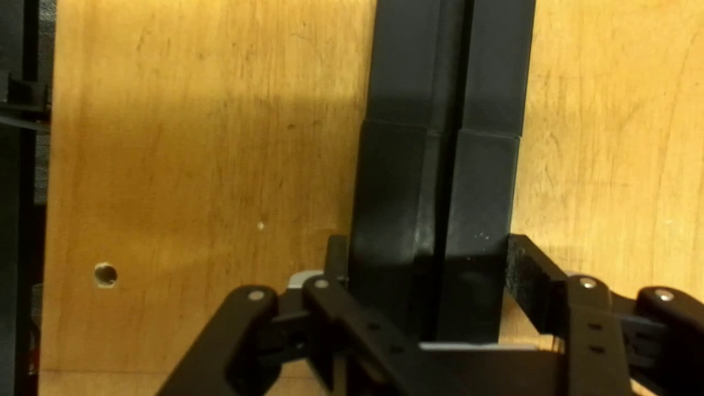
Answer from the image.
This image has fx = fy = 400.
How far is the spot at pixel <627, 73> from where the picture was taken? Answer: 18.0 centimeters
How far into the scene is the spot at pixel <487, 194>, counting from the camera? Answer: 16.1 centimeters
Depth of the spot at pixel <191, 69> from the viewer? Answer: 17.0 centimeters
